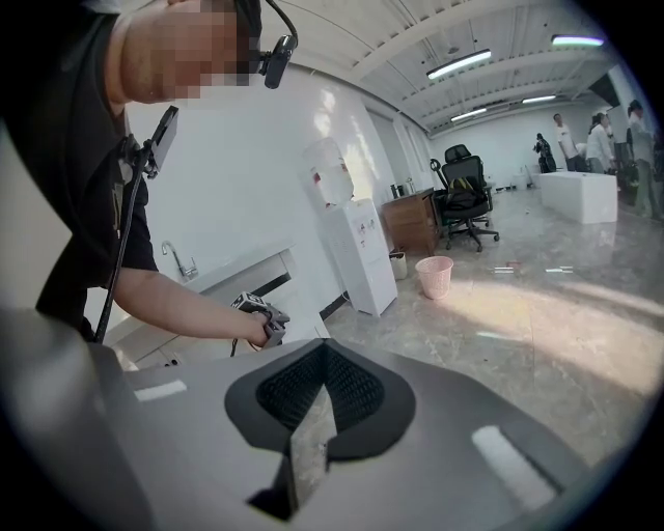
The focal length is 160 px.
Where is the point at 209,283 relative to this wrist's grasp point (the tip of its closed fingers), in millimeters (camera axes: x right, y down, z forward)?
(-395, 18, 348)

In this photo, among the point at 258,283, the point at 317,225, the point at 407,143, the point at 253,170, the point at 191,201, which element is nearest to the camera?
the point at 258,283

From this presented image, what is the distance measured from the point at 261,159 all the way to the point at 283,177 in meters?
0.226

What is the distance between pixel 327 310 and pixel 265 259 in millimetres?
924

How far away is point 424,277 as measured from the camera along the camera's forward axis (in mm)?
1021

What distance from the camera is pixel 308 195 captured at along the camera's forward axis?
1.279 meters

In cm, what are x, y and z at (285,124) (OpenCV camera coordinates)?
(-38.1, -125.9, 112.8)

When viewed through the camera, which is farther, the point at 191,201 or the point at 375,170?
the point at 375,170

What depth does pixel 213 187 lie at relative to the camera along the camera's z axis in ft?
2.736

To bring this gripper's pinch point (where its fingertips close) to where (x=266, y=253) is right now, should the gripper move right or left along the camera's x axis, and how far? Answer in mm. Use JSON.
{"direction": "left", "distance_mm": 227}

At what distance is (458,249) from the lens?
152.6 centimetres

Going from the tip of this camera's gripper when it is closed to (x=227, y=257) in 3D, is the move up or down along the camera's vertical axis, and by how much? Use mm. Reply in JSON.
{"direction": "up", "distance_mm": 86}

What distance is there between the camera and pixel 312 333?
76.0 centimetres

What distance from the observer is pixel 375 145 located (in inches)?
77.42

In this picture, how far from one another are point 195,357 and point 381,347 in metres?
0.934

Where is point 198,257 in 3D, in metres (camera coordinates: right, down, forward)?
(-0.787, -0.031, 0.797)

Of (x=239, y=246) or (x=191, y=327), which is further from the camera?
(x=239, y=246)

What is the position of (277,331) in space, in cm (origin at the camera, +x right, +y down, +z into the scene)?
(-12.2, 16.7, 35.4)

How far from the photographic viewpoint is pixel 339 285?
147.8cm

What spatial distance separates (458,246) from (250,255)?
7.037 feet

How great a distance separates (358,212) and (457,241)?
1.681 m

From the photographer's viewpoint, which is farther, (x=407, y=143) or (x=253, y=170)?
(x=407, y=143)

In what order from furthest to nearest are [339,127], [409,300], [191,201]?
[339,127], [409,300], [191,201]

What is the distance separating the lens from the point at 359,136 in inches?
69.12

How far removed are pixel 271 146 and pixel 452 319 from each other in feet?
5.981

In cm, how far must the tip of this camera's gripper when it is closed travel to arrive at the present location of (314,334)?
73.7

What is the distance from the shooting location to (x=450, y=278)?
3.778ft
